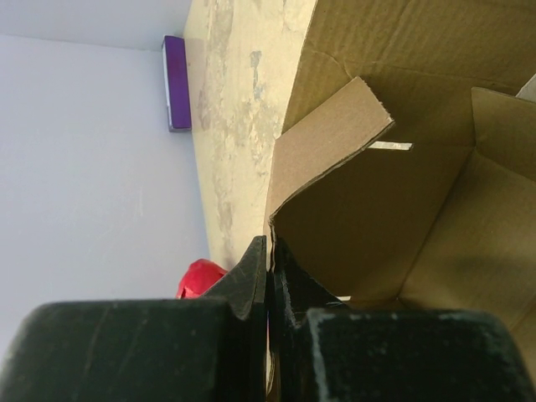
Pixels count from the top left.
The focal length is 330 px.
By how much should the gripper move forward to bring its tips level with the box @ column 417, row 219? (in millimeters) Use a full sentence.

Measured along the approach axis, the fingertips are short of the box @ column 417, row 219 by 28 millimeters.

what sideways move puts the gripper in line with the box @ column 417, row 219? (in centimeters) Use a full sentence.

To line the gripper up with the box @ column 417, row 219, it needs to move 8.0 centimeters right.

